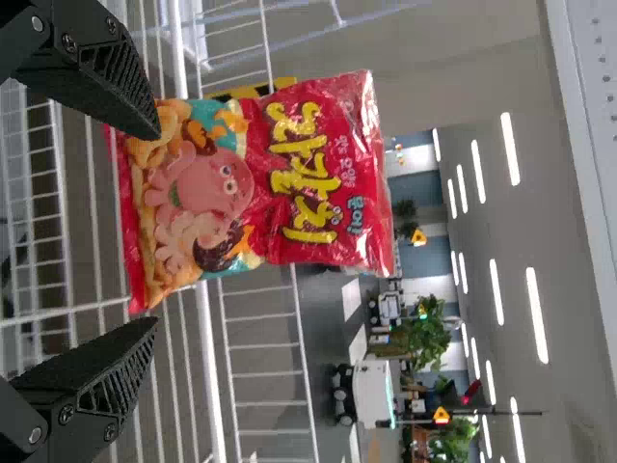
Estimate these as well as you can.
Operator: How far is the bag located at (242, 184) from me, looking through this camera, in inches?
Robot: 10.8
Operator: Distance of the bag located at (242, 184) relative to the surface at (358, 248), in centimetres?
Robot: 10.2
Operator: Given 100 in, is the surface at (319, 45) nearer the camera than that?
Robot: yes
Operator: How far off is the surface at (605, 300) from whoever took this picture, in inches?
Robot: 11.4
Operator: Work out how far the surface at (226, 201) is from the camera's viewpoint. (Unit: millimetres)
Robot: 273
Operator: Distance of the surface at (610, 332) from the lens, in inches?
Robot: 11.3
